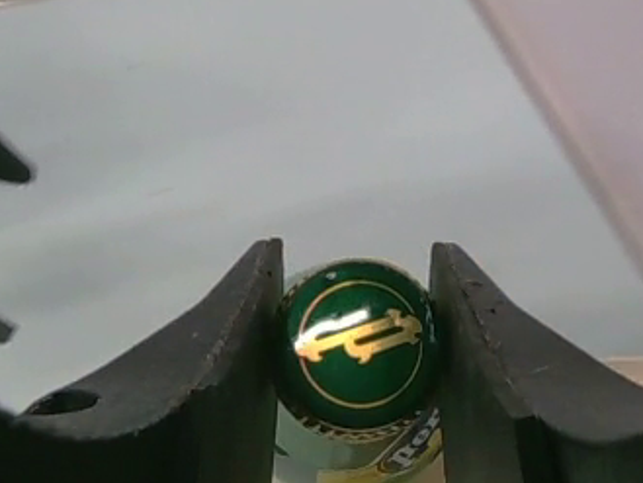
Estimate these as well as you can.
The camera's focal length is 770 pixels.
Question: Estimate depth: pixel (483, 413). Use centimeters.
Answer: about 9 cm

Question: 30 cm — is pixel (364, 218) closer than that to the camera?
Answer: no

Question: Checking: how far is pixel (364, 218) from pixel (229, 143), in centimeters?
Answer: about 14 cm

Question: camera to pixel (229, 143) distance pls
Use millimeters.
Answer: about 703 mm

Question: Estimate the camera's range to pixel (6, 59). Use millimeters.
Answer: about 714 mm

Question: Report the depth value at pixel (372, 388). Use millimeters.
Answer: about 117 mm

